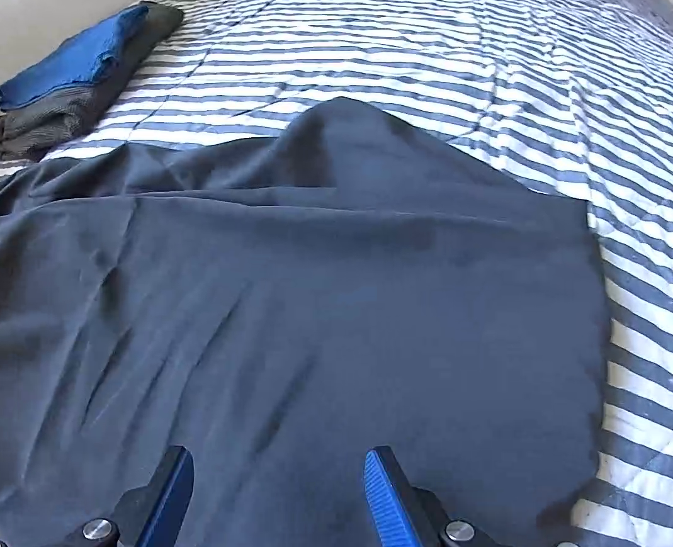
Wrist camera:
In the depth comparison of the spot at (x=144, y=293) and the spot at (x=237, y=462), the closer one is the spot at (x=237, y=462).
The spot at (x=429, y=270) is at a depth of 16.3 cm.
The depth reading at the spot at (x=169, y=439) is 13.9 cm.
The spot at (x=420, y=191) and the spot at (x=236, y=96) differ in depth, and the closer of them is the spot at (x=420, y=191).
